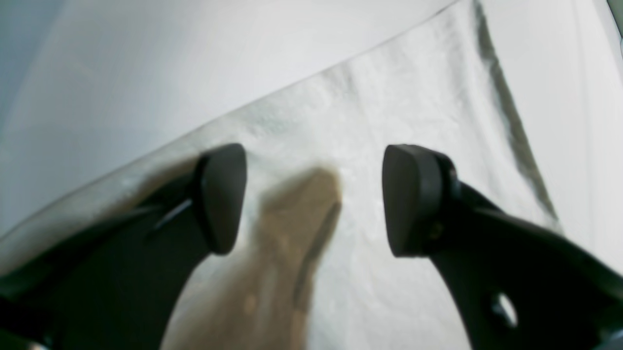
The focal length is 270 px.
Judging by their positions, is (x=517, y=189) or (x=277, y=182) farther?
(x=517, y=189)

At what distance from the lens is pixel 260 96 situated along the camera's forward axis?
16.5cm

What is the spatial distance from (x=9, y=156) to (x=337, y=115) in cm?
16.9

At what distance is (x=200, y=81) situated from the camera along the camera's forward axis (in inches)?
5.92

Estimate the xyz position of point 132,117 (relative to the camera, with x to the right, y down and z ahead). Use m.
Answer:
(-0.094, -0.031, 0.134)

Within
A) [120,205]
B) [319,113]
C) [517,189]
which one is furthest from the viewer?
[517,189]

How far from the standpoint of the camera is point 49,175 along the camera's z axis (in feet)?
0.38

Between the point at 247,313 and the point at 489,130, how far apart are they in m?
0.26

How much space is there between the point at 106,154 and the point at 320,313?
5.80 inches

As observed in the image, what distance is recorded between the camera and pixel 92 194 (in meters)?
0.12

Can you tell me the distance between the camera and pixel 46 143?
117 millimetres

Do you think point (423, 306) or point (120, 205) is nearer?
point (120, 205)

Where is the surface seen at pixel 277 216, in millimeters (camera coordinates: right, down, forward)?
(-24, 23, 161)

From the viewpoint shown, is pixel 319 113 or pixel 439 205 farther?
pixel 319 113

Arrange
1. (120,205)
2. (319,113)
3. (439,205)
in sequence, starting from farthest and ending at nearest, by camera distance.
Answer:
(319,113), (120,205), (439,205)

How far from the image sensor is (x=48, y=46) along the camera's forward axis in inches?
4.77

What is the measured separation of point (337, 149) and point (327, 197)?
35 millimetres

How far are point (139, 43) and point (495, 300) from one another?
186mm

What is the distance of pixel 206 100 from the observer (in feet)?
0.49

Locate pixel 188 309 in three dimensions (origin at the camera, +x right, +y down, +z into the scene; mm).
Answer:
(-66, 68, 136)

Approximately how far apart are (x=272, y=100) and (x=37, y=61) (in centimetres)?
11.2

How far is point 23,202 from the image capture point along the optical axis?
11.1cm

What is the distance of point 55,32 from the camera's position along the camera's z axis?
123 millimetres
